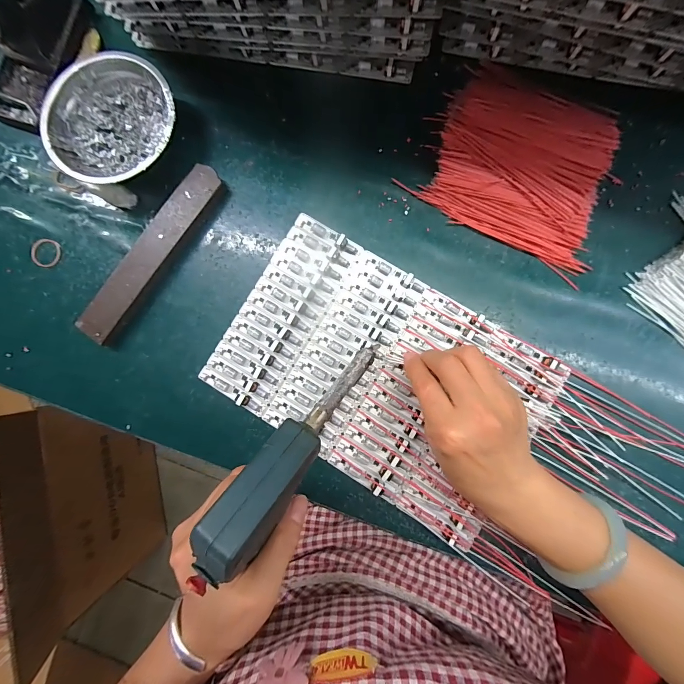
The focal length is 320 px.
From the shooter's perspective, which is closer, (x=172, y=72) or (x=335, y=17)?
(x=335, y=17)

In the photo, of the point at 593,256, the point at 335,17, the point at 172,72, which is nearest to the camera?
the point at 335,17

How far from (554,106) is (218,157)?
333 mm

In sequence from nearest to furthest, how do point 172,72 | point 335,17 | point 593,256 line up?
point 335,17 → point 593,256 → point 172,72

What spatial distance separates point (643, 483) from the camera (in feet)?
0.93

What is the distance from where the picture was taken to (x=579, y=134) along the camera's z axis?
0.29 metres

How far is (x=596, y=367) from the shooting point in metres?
0.29

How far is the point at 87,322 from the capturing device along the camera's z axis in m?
0.31

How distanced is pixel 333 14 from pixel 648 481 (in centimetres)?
49.3

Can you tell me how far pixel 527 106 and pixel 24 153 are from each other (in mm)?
521

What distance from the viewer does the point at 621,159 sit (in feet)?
0.98

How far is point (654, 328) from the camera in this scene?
293mm

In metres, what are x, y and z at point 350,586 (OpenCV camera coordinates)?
(0.008, 0.241, 0.312)

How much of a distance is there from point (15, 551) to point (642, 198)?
1.10 metres

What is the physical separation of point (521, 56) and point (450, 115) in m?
0.09

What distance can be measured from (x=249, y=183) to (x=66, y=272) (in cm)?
21.6

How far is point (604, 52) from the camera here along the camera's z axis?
0.28 m

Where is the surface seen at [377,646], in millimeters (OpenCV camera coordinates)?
(24, 203, 211)

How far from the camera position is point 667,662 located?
21.9 cm

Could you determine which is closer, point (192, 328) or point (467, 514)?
point (467, 514)

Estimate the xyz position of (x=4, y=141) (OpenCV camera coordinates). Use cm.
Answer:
(-36.5, -21.7, 34.2)

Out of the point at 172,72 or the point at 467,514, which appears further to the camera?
the point at 172,72

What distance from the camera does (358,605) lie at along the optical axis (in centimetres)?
24.9
